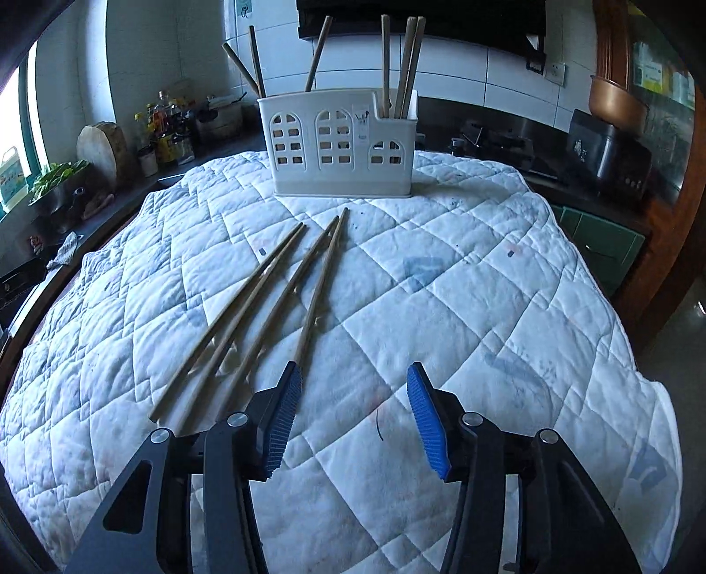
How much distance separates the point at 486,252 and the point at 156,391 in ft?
1.04

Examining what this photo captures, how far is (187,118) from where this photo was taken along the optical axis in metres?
0.65

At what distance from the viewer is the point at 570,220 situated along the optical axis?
50.9 centimetres

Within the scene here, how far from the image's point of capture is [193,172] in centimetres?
50.5

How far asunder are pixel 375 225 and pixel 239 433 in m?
0.26

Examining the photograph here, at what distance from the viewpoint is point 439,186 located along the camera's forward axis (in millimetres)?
359

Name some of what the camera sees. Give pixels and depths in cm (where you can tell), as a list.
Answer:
- white quilted cloth (463,274): 22.8 cm
- white utensil holder (339,141): 28.4 cm
- black appliance (605,154)
- stove (498,141): 61.7 cm

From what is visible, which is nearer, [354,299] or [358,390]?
[358,390]

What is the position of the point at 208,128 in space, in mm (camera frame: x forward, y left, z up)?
(764, 535, 645)

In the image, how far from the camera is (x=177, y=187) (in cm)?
42.6

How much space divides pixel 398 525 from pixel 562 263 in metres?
0.30

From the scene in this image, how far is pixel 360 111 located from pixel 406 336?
24.9cm

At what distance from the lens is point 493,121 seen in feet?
2.53

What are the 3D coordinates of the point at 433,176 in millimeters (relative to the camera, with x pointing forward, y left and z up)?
(391, -132, 199)

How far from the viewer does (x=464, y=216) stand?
29.8 cm

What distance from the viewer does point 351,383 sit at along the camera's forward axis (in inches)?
6.37

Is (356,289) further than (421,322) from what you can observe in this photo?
Yes
